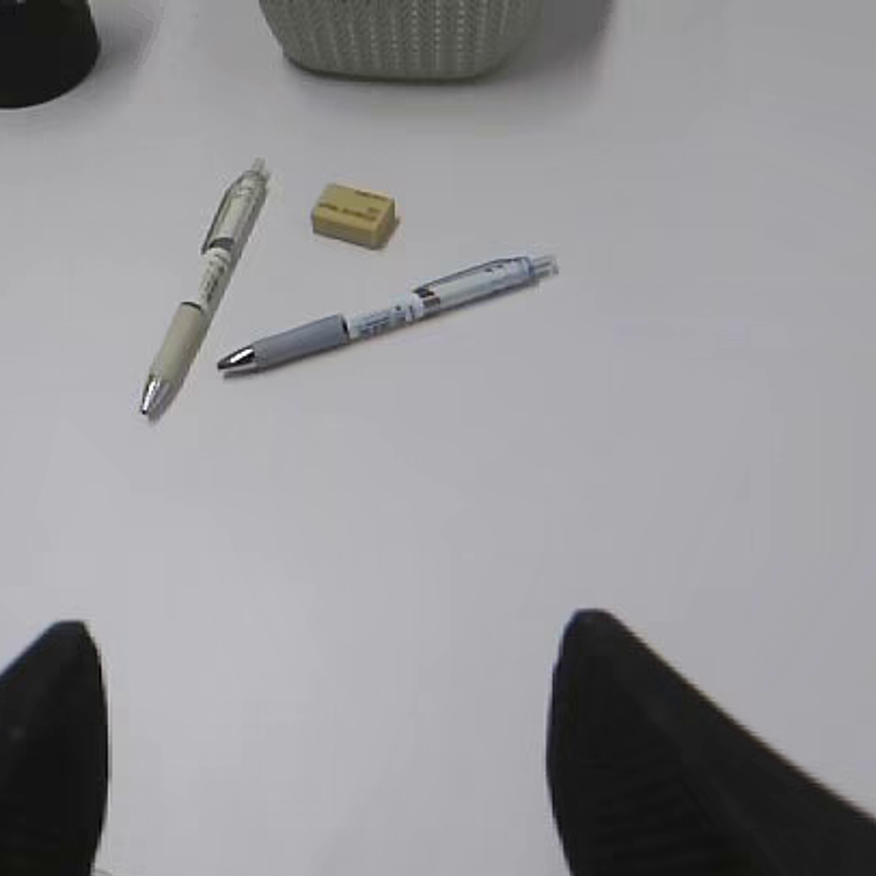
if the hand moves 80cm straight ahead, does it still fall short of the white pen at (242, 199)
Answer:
nope
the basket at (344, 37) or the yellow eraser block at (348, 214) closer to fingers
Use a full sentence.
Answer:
Considering the basket at (344, 37) and the yellow eraser block at (348, 214), the one nearest the gripper tips turns out to be the yellow eraser block.
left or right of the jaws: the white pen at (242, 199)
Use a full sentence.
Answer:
With respect to the fingers, the white pen at (242, 199) is located on the left.
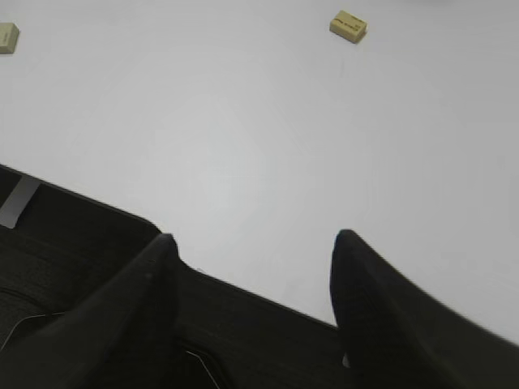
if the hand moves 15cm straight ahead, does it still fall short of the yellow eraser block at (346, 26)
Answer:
yep
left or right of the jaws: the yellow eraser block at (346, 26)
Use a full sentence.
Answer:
With respect to the fingers, the yellow eraser block at (346, 26) is located on the right.
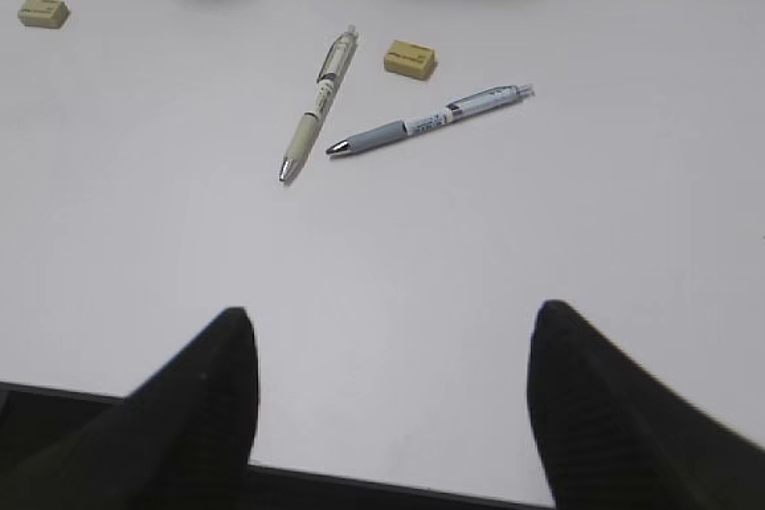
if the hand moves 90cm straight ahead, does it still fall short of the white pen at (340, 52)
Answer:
nope
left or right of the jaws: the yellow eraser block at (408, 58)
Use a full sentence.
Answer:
With respect to the fingers, the yellow eraser block at (408, 58) is located on the right.
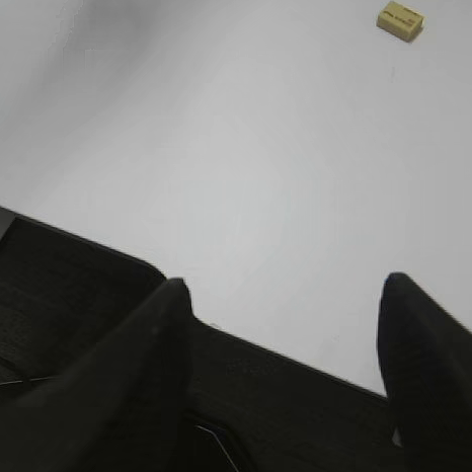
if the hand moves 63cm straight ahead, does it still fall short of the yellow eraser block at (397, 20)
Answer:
nope
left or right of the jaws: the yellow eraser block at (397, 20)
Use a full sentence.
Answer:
With respect to the fingers, the yellow eraser block at (397, 20) is located on the right.
